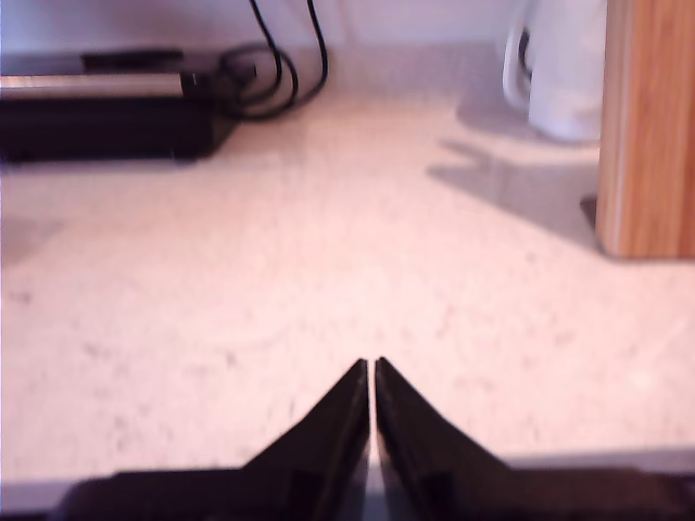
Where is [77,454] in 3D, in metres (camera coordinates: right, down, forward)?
(-0.110, 0.072, 0.192)

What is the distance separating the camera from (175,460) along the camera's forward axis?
0.619ft

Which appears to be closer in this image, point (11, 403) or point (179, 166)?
point (11, 403)

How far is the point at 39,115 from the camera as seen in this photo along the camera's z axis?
49.2cm

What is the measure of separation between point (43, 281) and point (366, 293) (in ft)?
0.677

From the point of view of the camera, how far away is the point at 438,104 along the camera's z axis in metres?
0.750

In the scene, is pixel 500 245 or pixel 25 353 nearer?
pixel 25 353

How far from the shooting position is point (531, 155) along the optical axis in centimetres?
53.5

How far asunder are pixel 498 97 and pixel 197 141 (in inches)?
18.17

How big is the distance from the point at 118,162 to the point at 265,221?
10.07 inches

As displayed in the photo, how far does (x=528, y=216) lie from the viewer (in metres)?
0.391

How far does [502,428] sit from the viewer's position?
0.199 meters

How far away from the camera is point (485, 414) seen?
20.6 cm

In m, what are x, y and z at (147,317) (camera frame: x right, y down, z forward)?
(-0.119, 0.026, 0.276)

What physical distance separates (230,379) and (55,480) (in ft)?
0.246

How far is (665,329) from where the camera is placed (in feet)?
0.838

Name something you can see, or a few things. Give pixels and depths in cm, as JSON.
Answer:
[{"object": "white jug", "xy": [560, 70], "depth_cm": 54.2}, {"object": "black appliance", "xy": [99, 107], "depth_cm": 49.7}]

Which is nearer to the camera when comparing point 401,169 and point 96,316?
point 96,316
